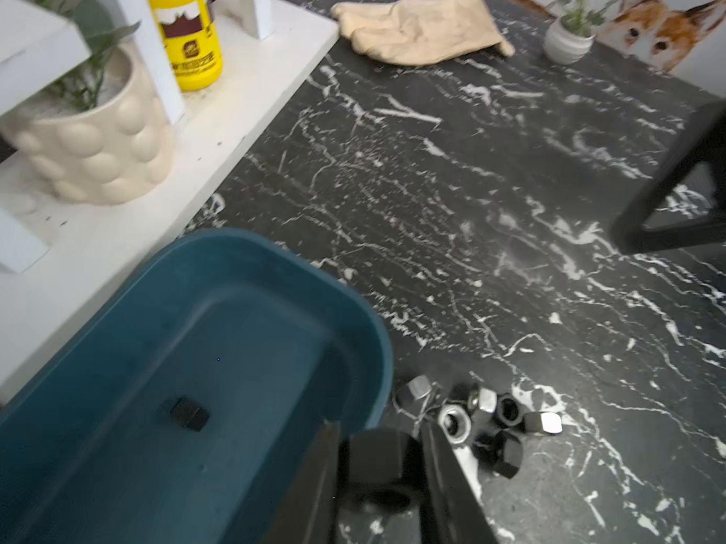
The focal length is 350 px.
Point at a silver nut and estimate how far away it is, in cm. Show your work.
Pixel: (541, 423)
Opposite edges: (523, 423), (561, 423)
Apparent size = 561 - 523 = 38 px
Physical size ≈ 2.6 cm
Distance from the camera = focal length × physical size / apparent size = 350 × 2.6 / 38 = 23.9 cm
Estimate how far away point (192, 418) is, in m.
0.218
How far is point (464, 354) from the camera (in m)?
0.283
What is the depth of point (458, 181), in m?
0.371
